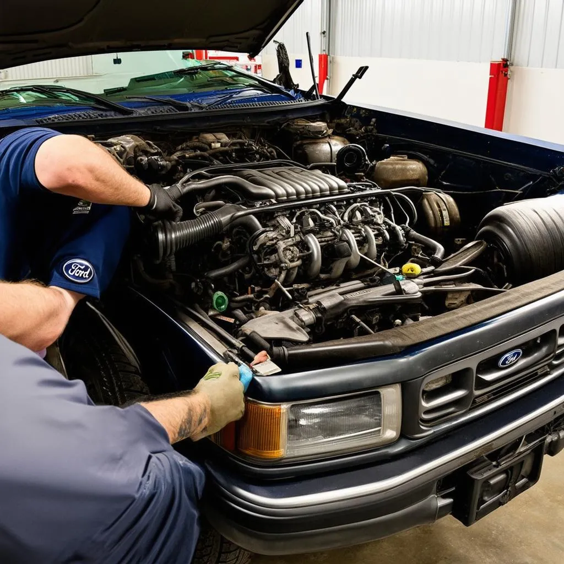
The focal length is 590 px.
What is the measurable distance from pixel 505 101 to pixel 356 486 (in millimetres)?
6008

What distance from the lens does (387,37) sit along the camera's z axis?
7.98 meters

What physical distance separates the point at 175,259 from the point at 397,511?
1044 millimetres

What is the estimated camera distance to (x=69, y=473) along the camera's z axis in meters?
0.86

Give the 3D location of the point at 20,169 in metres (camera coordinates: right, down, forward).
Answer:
(-0.70, -0.30, 1.57)

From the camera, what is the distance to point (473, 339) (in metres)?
1.55

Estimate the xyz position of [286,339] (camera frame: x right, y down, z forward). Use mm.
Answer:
(11, 156, 1588)

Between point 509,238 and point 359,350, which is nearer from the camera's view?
point 359,350

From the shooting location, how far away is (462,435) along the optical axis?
159 cm

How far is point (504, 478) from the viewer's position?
1.66 meters

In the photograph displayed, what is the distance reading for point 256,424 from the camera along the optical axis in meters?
1.40

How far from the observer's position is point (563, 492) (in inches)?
91.4

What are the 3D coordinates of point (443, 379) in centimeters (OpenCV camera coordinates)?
(44, 26, 160)

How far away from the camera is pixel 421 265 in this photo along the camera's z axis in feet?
7.14

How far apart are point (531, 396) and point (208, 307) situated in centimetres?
103

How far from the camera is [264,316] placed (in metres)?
1.71

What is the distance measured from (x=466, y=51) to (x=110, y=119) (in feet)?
18.1

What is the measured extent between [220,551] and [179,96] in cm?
222

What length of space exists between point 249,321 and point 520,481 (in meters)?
0.95

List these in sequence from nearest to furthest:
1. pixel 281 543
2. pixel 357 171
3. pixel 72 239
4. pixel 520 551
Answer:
pixel 281 543 → pixel 72 239 → pixel 520 551 → pixel 357 171

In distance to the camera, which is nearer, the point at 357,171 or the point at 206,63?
the point at 357,171

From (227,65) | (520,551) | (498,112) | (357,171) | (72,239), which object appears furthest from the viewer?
(498,112)
